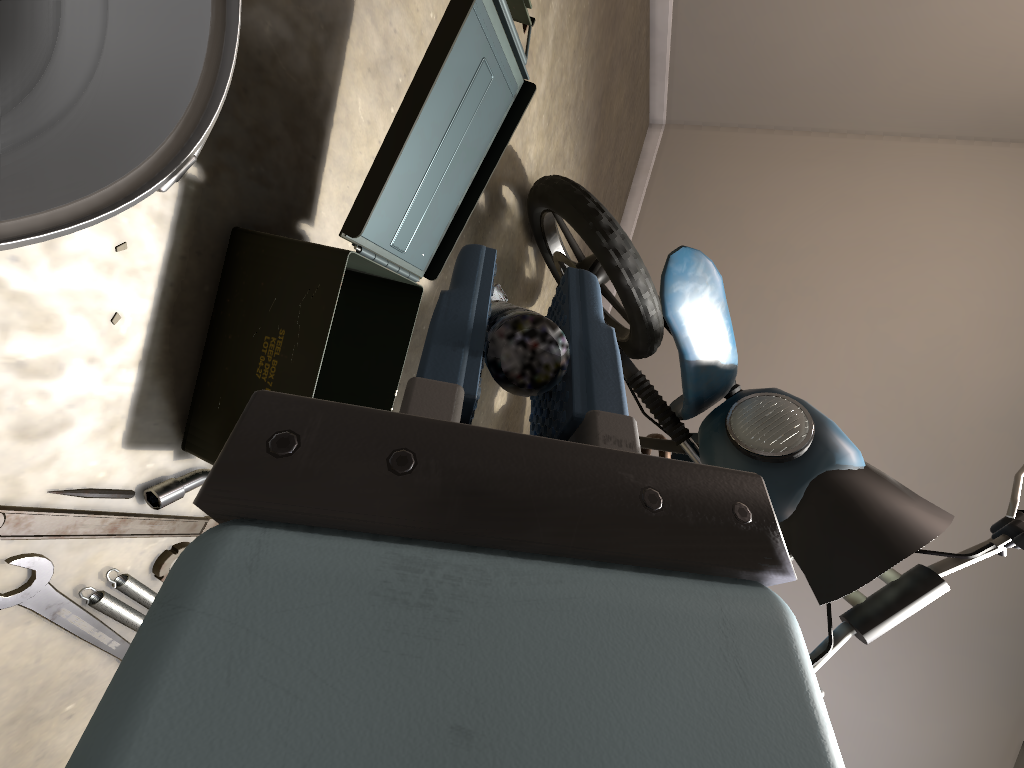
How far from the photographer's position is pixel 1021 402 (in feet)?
6.42

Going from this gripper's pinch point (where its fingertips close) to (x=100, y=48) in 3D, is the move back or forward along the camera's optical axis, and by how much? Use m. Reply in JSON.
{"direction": "forward", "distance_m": 0.082}

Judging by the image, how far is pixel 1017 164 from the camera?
1996mm

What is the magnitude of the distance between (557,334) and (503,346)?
13 millimetres

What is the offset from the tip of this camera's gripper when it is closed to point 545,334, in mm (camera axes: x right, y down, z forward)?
(6, 15, -41)

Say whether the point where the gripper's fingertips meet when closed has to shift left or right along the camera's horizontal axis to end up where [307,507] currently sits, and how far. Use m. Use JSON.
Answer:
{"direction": "left", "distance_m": 0.031}

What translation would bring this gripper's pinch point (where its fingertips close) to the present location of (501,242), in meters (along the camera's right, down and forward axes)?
(-0.031, -0.370, 0.969)

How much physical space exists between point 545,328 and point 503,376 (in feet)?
0.05

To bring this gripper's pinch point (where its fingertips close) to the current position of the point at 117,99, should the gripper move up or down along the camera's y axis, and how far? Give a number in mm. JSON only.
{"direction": "up", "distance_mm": 120}

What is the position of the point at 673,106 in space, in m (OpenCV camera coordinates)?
(0.989, -1.699, 2.401)

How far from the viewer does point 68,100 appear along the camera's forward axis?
0.21 m

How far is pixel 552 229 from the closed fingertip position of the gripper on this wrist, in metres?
1.18

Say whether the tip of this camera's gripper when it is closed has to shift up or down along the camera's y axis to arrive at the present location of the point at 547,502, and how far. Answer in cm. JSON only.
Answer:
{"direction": "down", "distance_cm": 4.6}

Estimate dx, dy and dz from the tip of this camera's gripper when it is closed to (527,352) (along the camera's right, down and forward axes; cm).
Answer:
(0.2, 1.9, -4.0)

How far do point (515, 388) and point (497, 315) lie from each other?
25mm

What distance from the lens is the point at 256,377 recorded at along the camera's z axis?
435mm

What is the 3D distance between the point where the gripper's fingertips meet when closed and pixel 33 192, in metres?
0.22

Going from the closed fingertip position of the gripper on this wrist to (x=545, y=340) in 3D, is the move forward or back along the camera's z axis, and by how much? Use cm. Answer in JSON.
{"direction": "back", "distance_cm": 4.0}

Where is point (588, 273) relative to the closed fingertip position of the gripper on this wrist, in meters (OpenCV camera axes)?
(0.020, -0.006, -0.015)

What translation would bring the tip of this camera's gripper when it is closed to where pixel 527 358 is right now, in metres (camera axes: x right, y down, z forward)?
(0.002, 0.020, -0.040)
